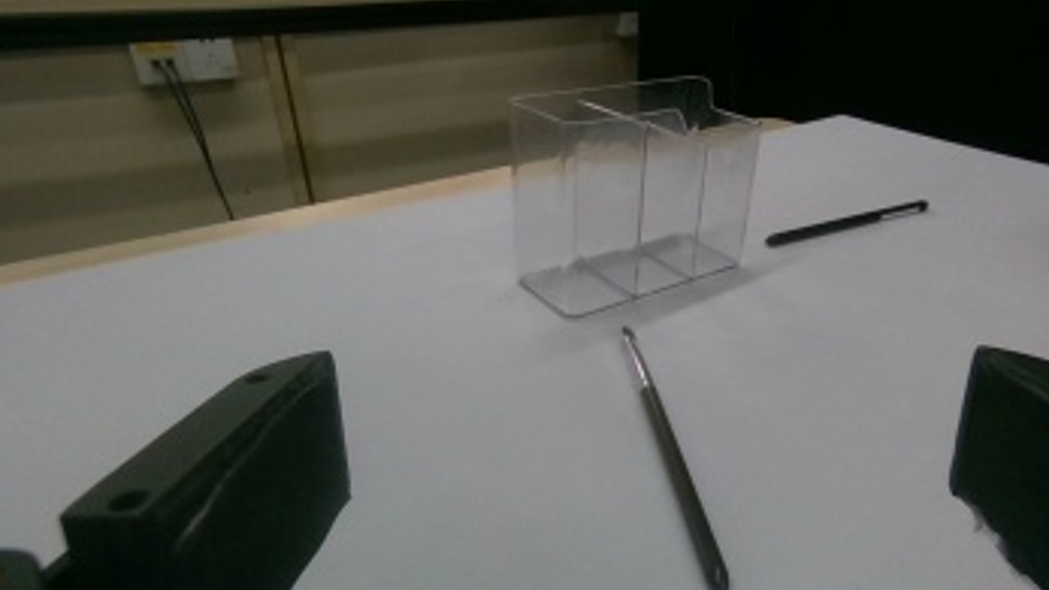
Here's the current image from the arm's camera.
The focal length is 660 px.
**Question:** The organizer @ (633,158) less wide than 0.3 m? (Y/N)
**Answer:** Y

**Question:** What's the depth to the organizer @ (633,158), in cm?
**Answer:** 31.2 cm

